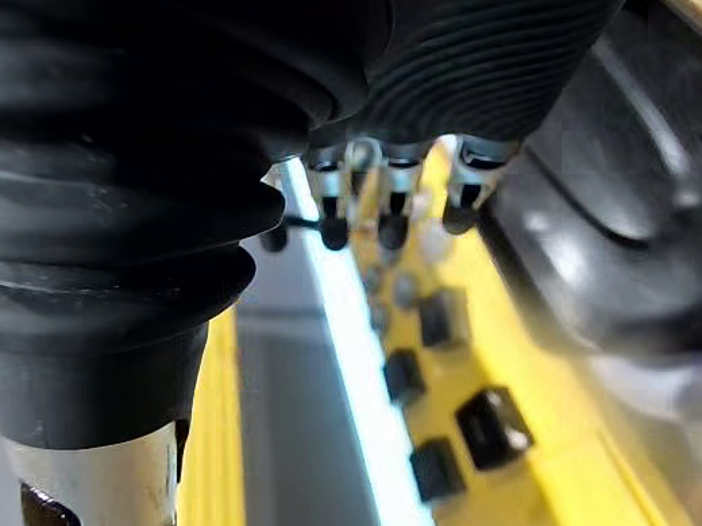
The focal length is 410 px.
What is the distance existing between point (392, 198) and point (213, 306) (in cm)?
14.5

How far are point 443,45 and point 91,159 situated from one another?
0.068 metres

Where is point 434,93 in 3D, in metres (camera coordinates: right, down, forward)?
(0.019, -0.039, 0.101)

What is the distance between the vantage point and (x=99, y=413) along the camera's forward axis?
68mm

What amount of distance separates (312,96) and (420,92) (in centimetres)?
4.1

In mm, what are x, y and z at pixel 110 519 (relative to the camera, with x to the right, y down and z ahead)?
(-52, 56, 82)

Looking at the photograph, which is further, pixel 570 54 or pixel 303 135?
pixel 570 54

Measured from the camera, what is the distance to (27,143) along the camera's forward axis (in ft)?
0.159

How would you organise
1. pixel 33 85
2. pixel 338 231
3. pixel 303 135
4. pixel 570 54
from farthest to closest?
pixel 338 231
pixel 570 54
pixel 303 135
pixel 33 85

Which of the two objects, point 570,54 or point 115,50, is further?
point 570,54

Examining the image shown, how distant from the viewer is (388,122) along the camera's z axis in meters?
0.110

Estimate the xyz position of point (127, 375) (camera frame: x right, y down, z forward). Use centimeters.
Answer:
(-3.8, 1.9, 6.7)

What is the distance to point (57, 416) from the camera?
0.209 ft

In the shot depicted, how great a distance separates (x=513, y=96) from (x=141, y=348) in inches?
4.05

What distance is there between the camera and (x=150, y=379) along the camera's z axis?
0.232ft

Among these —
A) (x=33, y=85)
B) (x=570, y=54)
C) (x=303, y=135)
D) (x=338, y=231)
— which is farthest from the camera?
(x=338, y=231)

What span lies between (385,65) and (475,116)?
0.042 metres

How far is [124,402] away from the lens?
0.070m

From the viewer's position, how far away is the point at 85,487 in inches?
3.02

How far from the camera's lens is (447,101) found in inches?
4.17

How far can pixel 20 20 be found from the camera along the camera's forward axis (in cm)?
4.4

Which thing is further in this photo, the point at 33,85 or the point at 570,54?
the point at 570,54
